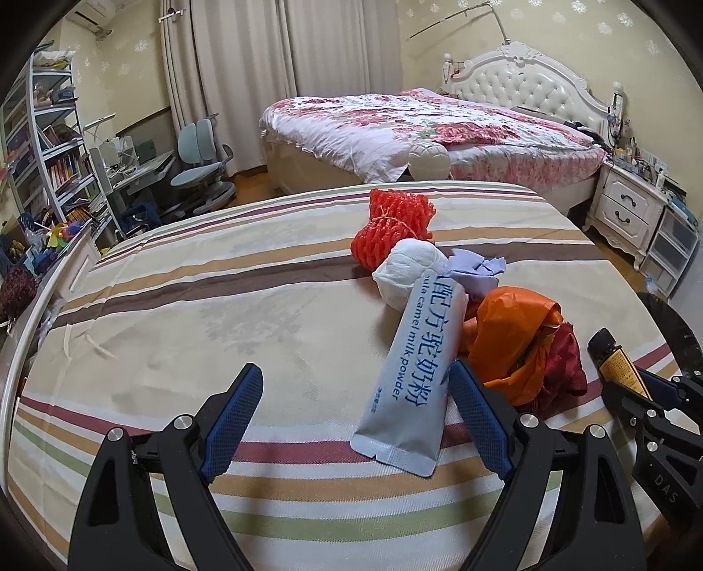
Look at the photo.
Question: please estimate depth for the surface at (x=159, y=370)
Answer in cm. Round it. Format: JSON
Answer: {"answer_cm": 16}

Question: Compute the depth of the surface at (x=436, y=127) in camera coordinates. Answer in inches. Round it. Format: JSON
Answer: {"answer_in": 25}

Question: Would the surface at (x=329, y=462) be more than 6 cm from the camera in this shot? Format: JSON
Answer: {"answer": true}

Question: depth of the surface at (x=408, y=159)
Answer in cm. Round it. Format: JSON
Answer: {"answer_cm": 52}

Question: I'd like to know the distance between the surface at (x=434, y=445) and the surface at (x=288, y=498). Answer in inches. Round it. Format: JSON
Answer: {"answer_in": 3}

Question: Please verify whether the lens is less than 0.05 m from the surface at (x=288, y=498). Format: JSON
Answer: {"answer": false}

